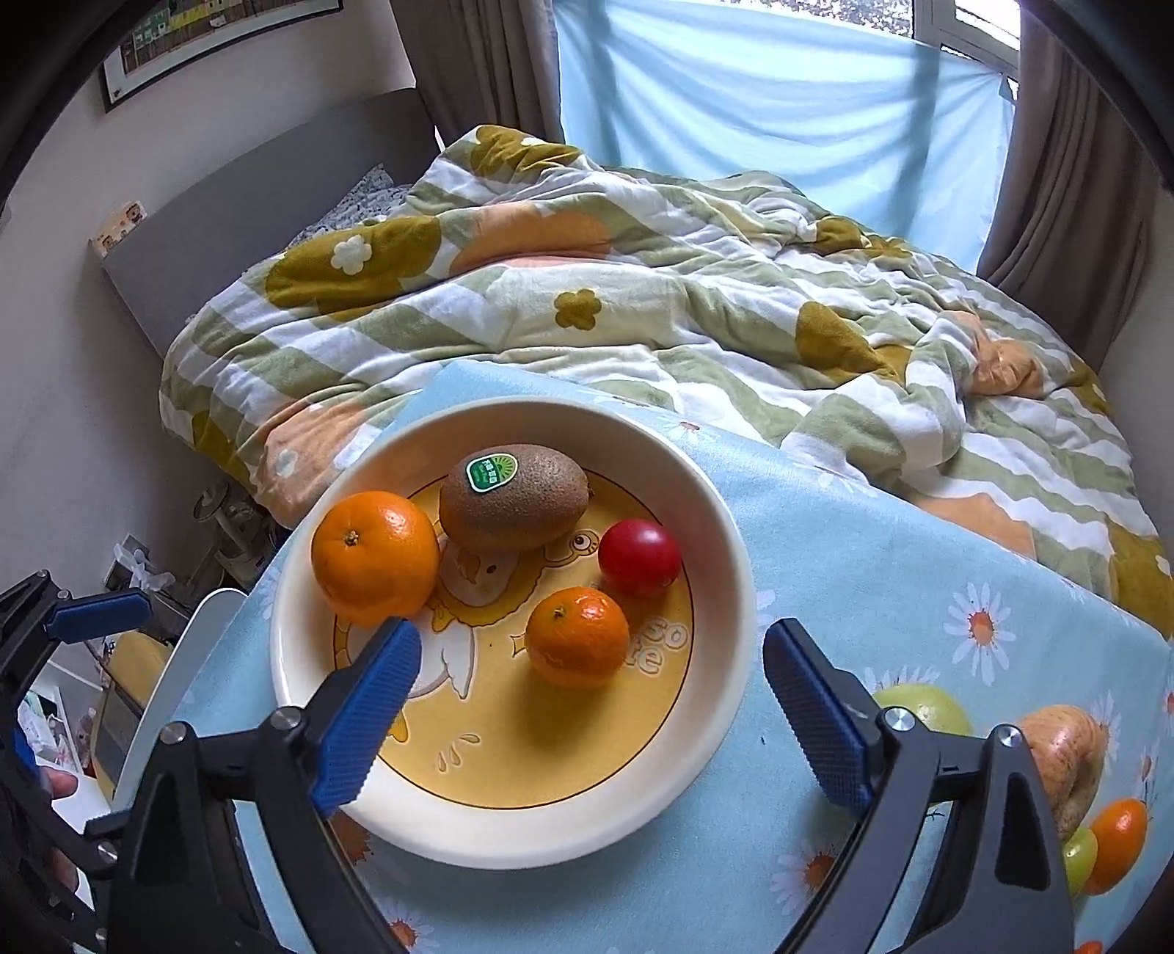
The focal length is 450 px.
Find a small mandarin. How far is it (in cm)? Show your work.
Location: (577, 635)
Edges: (525, 641), (629, 635)
Size in pixels = √((629 − 525)² + (641 − 635)²) = 104 px
True size ≈ 3.6 cm
Depth = focal length × true size / size in pixels = 450 × 3.6 / 104 = 15.6 cm
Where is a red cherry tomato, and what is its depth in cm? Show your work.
Location: (638, 557)
Edges: (608, 529), (669, 585)
Size in pixels = √((669 − 608)² + (585 − 529)²) = 83 px
True size ≈ 3.2 cm
Depth = focal length × true size / size in pixels = 450 × 3.2 / 83 = 17.3 cm
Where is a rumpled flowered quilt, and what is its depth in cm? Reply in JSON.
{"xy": [660, 315], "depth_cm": 55.7}
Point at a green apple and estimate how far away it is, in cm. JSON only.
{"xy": [924, 708], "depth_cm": 10.9}
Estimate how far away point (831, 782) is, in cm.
6.8
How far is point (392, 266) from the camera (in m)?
0.640
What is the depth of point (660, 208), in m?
0.650
